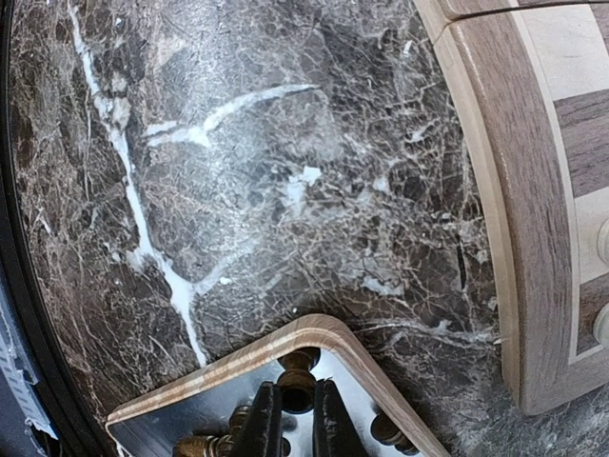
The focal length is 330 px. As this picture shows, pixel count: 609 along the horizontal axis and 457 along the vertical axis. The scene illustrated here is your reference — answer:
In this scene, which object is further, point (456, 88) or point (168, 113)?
point (168, 113)

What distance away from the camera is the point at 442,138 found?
10.2 cm

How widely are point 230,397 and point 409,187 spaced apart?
0.113 m

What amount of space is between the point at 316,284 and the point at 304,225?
0.075 ft

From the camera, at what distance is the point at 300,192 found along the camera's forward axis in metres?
0.116

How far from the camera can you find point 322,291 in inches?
4.81

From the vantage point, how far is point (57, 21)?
11.9cm

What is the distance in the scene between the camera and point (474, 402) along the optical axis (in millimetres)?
120

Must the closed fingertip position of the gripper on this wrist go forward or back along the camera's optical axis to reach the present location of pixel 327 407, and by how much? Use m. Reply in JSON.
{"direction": "back", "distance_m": 0.019}

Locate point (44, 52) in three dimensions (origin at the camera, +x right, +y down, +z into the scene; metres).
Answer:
(-0.139, -0.097, 0.124)

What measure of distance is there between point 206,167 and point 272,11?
6.5 cm

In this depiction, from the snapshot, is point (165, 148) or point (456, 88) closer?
point (456, 88)

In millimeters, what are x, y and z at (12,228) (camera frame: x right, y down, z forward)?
(-181, 0, 154)

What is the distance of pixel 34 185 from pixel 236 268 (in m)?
0.131

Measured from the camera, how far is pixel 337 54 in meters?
0.102

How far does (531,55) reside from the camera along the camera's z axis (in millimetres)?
67

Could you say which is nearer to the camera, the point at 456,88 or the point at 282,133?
the point at 456,88

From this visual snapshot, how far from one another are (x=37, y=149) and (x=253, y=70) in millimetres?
130

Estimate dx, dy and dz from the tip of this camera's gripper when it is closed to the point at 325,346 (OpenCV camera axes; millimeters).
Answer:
(10, -11, 15)

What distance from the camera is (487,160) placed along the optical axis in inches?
3.32

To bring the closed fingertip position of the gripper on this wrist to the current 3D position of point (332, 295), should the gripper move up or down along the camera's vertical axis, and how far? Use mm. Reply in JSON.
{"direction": "up", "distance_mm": 27}

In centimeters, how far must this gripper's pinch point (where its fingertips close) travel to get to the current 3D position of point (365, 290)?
4.6

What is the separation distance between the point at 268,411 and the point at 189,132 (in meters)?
0.101

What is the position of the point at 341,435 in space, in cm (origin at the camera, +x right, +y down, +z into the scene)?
(1.0, 4.6, 6.3)

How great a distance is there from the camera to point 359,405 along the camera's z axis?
0.119 metres
